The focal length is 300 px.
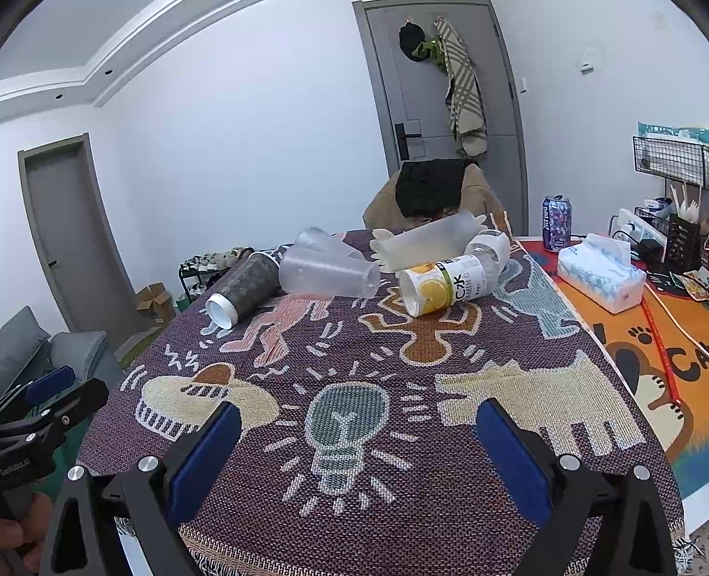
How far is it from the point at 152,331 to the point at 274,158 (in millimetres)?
2023

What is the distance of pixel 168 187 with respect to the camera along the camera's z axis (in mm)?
1977

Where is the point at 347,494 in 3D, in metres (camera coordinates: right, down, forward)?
(-0.006, 0.157, 0.189)

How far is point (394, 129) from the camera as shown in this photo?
5.457ft

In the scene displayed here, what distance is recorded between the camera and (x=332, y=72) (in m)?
1.53

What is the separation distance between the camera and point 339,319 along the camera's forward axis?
43.4 centimetres

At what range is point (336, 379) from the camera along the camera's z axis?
0.32 m

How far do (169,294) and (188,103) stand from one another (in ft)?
5.70

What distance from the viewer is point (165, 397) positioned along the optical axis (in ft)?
1.05

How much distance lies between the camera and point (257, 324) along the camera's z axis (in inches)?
18.42

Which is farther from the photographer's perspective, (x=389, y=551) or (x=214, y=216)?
(x=214, y=216)

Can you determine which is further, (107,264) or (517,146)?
(107,264)

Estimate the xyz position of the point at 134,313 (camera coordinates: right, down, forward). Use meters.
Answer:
(-2.201, 0.197, 2.386)

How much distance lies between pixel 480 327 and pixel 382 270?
10.27 inches

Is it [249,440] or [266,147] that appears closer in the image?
[249,440]

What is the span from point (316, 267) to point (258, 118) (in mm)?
1760

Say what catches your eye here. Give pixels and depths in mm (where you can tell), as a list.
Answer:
- tissue box [603, 270]: 324 mm
- clear plastic cup [331, 272]
- frosted cup [428, 241]: 551 mm
- yellow lemon-print cup [443, 284]: 370 mm
- orange mat [687, 352]
- purple can [556, 224]: 496 mm

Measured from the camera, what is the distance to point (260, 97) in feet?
5.39
